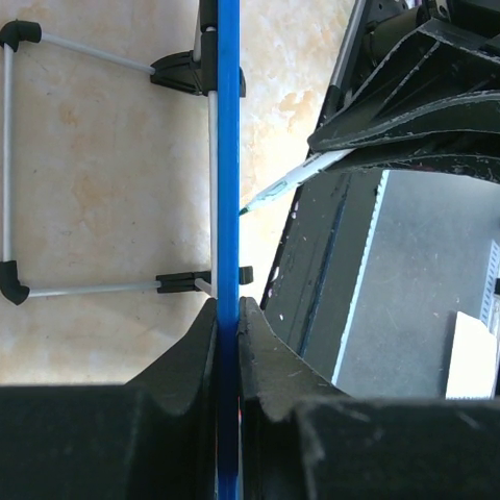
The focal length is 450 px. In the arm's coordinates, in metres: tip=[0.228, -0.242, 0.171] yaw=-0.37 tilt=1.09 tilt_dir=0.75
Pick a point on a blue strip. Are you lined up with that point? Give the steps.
Blue strip: pixel (227, 21)
Spot straight below the gripper: (61, 292)
Gap right in the picture ≈ -0.027 m (measured parallel to the ground, though from here the point appears right of the landing spot)
Gap up in the picture ≈ 0.075 m
Picture right, in the arm's axes = (cos(yaw), sin(yaw)) = (cos(-0.37), sin(-0.37)) = (0.932, -0.362)
Picture up, in the arm's axes = (-sin(yaw), cos(yaw)) = (0.362, 0.932)
Move = gap right × picture right + gap up × picture up = -0.027 × (0.932, -0.362) + 0.075 × (0.362, 0.932) = (0.002, 0.080) m
Target = tip + move = (0.228, -0.242) + (0.002, 0.080) = (0.230, -0.162) m
Distance to move = √(0.002² + 0.080²) = 0.080 m
Lined up (within 0.02 m)? 0.080 ≥ 0.02, so no
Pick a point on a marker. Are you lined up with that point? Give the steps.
Marker: pixel (322, 160)
Spot straight below the gripper: (61, 292)
Gap right in the picture ≈ 0.099 m
Gap up in the picture ≈ 0.074 m
Picture right, in the arm's axes = (cos(yaw), sin(yaw)) = (cos(-0.37), sin(-0.37)) = (0.932, -0.362)
Picture up, in the arm's axes = (-sin(yaw), cos(yaw)) = (0.362, 0.932)
Move = gap right × picture right + gap up × picture up = 0.099 × (0.932, -0.362) + 0.074 × (0.362, 0.932) = (0.119, 0.033) m
Target = tip + move = (0.228, -0.242) + (0.119, 0.033) = (0.347, -0.209) m
Distance to move = √(0.119² + 0.033²) = 0.123 m
Lined up (within 0.02 m)? 0.123 ≥ 0.02, so no
